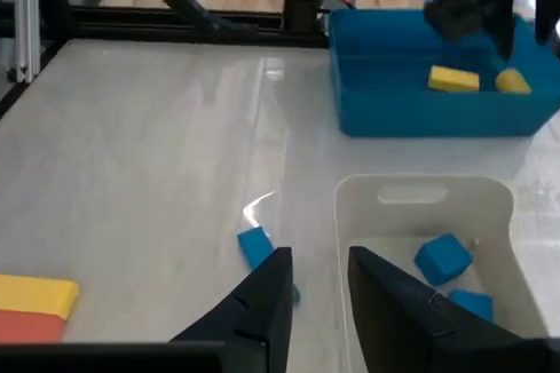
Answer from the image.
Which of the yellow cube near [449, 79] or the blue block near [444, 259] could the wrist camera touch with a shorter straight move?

the blue block

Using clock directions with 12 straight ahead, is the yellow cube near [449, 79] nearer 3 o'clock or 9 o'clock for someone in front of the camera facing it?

9 o'clock

